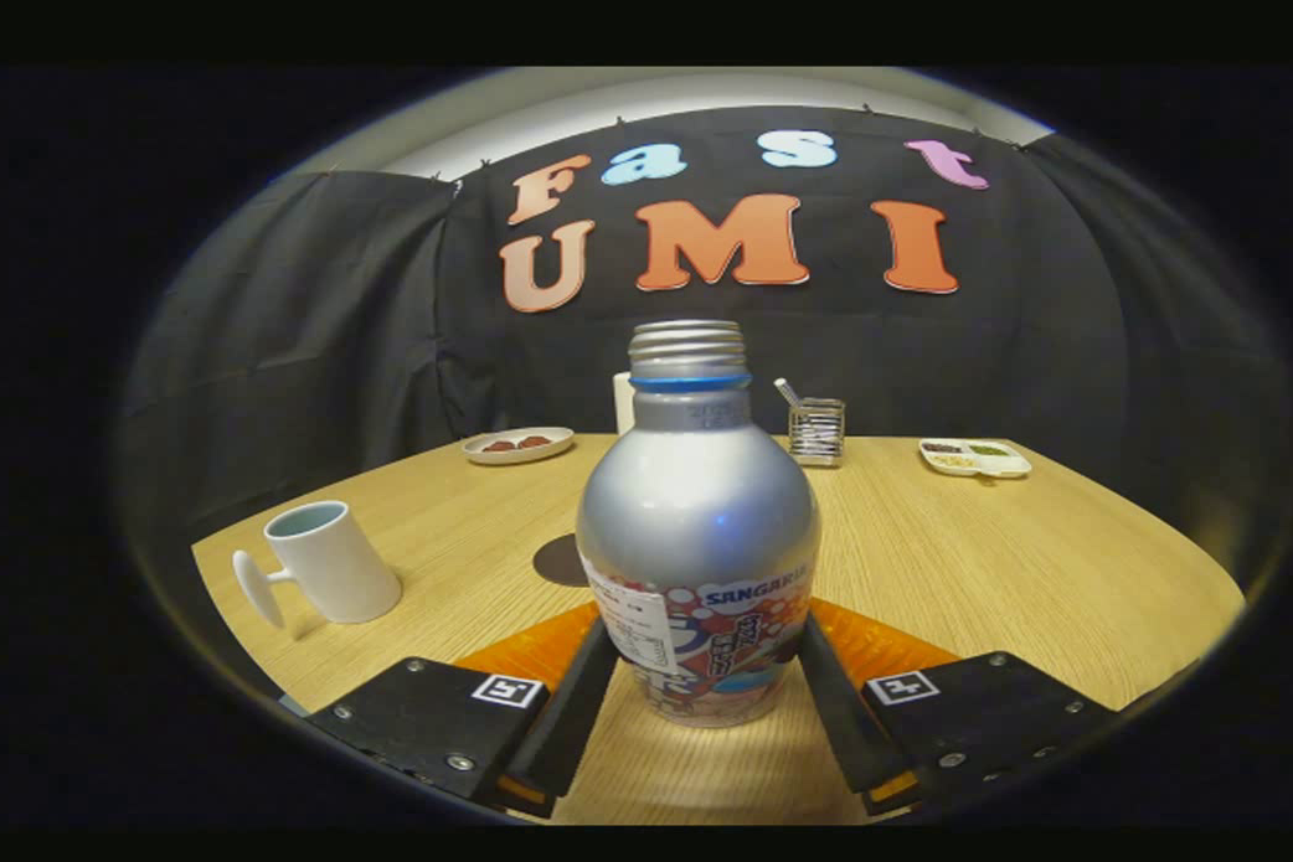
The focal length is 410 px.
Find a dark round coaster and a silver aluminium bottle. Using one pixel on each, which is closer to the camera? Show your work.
Dark round coaster: at (557, 561), depth ~ 32.0 cm
Silver aluminium bottle: at (697, 509), depth ~ 9.0 cm
Compare the depths: 9.0 < 32.0
Closer: silver aluminium bottle
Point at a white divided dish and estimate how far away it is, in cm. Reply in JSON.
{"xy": [975, 457], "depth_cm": 51.4}
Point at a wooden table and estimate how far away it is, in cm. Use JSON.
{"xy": [982, 571], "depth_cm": 25.6}
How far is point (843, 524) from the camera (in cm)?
37.3
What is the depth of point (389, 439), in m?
0.863
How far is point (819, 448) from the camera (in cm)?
57.4
